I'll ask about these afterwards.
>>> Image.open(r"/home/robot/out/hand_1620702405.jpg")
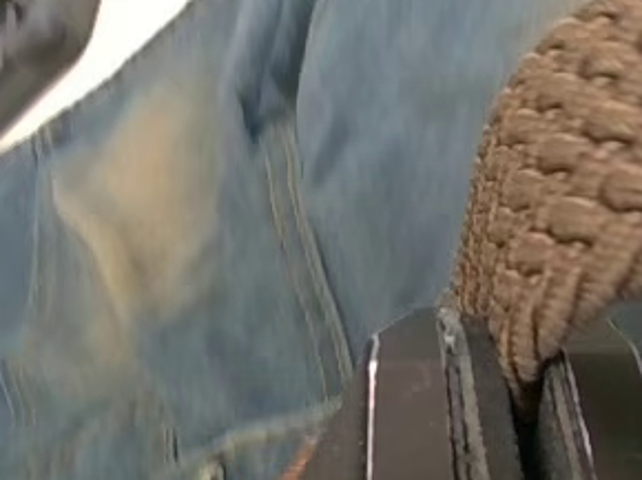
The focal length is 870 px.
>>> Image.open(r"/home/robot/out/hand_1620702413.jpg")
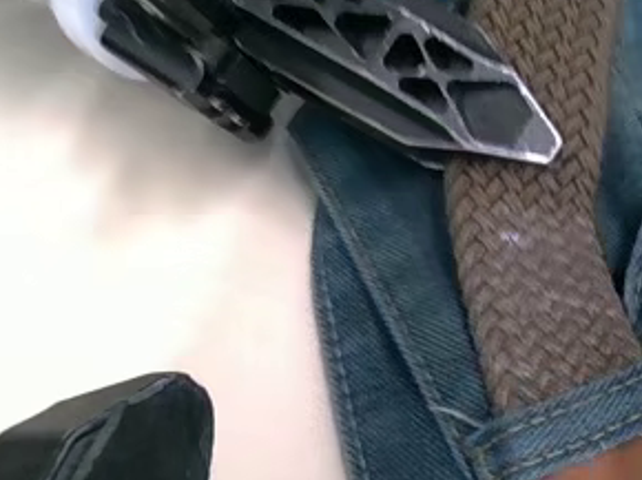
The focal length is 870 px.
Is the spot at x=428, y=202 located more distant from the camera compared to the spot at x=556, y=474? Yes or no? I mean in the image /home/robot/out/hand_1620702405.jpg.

yes

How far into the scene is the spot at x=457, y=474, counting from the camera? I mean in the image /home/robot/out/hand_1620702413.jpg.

14.9 cm

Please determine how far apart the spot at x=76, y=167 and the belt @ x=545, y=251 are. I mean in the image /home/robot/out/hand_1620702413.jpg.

12.2 cm

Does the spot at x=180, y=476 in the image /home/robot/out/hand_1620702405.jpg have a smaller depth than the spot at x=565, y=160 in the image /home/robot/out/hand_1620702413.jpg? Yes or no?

no

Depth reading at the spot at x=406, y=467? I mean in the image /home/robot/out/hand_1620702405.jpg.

6.4 cm

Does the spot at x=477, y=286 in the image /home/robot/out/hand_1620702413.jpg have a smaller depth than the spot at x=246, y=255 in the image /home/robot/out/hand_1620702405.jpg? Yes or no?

yes

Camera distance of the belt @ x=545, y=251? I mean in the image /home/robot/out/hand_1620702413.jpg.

16.3 cm

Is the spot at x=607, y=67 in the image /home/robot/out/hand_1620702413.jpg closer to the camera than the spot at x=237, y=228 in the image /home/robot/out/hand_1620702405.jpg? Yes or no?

yes

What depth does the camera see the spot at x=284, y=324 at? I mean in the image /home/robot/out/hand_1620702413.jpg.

18.0 cm

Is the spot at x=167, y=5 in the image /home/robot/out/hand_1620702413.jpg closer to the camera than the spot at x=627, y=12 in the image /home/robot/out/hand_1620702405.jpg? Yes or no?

no

